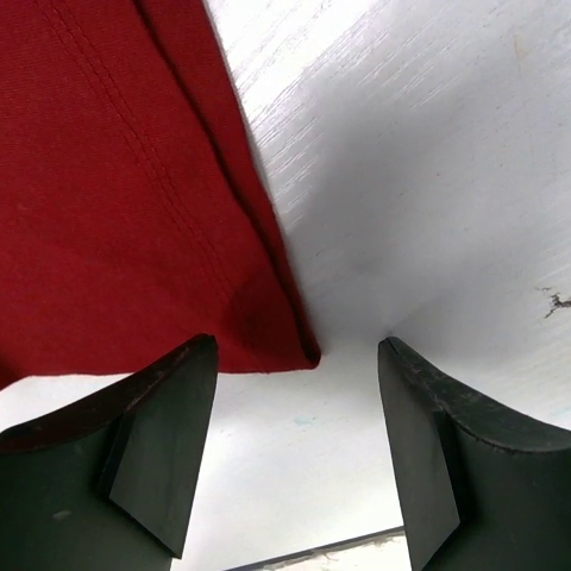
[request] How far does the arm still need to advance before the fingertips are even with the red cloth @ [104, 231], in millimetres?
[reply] 26 millimetres
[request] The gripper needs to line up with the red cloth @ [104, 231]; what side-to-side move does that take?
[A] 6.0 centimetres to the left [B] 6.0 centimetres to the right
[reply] A
